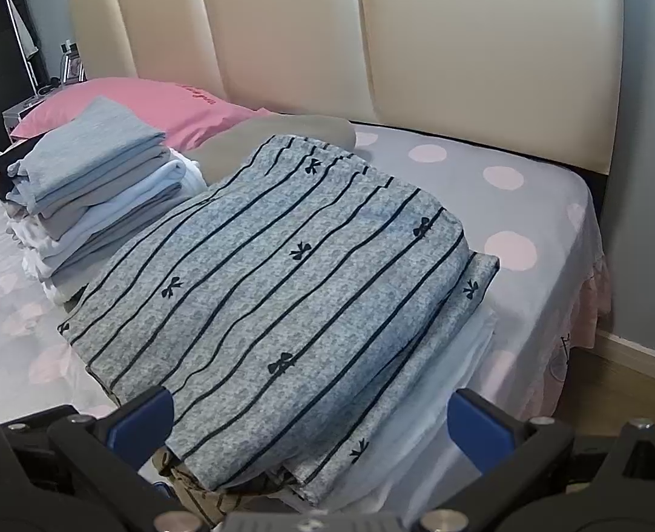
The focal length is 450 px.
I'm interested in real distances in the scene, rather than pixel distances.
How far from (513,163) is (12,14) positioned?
2.690 meters

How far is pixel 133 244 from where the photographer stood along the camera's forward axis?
1.159ft

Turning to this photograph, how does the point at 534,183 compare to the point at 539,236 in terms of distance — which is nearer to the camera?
the point at 539,236

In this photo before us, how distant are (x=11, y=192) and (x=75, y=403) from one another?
270mm

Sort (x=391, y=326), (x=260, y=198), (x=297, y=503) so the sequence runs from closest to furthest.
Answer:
(x=297, y=503) → (x=391, y=326) → (x=260, y=198)

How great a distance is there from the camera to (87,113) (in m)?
0.545

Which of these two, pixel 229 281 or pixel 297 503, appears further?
pixel 229 281

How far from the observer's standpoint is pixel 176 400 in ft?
0.843

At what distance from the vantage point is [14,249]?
756 mm

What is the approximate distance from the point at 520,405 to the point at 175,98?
0.928 metres

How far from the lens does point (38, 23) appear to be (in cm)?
188.6

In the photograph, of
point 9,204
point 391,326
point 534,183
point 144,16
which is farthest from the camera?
point 144,16

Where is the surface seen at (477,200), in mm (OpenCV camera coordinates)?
(219, -96, 632)

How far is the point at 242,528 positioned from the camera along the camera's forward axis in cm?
5.5

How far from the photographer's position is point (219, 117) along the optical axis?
0.936 m

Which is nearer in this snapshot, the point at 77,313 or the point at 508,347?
the point at 77,313

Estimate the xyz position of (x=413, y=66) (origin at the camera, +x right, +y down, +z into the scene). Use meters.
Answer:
(0.161, -0.374, 0.779)

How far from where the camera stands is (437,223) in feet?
1.186

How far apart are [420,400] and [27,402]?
1.438ft

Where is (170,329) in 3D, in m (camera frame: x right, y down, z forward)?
(-0.110, 0.044, 0.301)

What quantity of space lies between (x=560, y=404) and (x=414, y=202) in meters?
0.744

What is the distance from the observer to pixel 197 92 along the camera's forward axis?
98.3 cm

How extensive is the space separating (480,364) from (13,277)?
752 millimetres
